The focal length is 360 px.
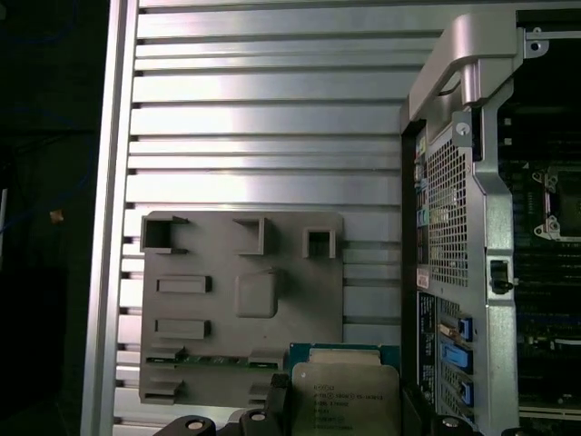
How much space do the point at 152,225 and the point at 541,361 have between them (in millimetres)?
408

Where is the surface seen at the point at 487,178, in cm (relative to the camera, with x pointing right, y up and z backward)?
(12.5, 2.8, -22.8)

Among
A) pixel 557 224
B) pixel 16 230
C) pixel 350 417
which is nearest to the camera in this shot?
pixel 350 417

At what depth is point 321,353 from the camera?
5.20 inches

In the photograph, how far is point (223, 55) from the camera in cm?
41.9

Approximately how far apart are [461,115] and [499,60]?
0.039m

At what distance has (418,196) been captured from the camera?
0.359m

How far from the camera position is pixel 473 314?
227 millimetres

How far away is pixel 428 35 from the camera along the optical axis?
15.73 inches

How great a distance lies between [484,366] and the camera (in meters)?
0.212

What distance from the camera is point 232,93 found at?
1.357ft

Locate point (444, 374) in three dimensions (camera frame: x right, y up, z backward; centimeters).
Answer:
(14.3, -14.2, -33.2)

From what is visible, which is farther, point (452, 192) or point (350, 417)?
point (452, 192)

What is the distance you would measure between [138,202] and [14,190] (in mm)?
1187

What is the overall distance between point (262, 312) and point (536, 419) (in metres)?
0.295

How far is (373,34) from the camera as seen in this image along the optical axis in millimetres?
407

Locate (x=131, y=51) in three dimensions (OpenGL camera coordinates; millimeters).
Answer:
(-192, 206, -428)

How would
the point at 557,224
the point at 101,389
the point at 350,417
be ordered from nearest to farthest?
the point at 350,417, the point at 557,224, the point at 101,389

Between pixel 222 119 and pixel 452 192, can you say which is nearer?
pixel 452 192

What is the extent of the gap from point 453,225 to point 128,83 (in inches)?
15.36

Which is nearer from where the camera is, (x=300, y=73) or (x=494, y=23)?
(x=494, y=23)

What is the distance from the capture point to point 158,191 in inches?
16.20

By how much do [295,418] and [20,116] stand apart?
1.650 m
